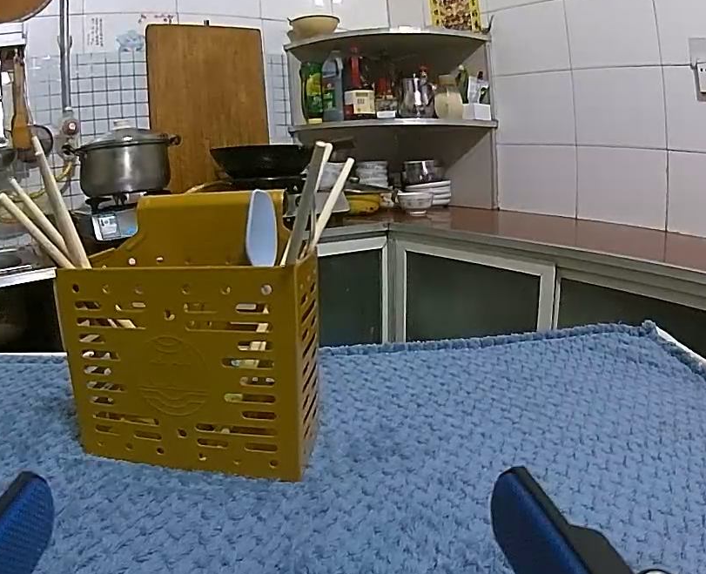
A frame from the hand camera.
- More than 3 m between the camera and pixel column 426, row 234? Answer yes or no.
= no
- How far is pixel column 292, row 97 located from pixel column 576, row 393? Measure in m. Round it. Digits only.
= 1.7
- Give the depth of pixel column 663, row 548 relative to the camera. Measure in m. Round it. Digits only.
= 0.2
- Of pixel column 429, row 243 and pixel column 292, row 97, which lies nearer to the camera?
= pixel column 429, row 243
- Is pixel column 412, row 182 less than 1.3 m from the camera? Answer yes or no.
= no
- Depth to pixel column 576, row 393, please. Measure in m. Round it. Digits only.
= 0.4
- Depth of pixel column 109, row 312 from the viewer? Measure in m. Round it. Digits only.
= 0.3
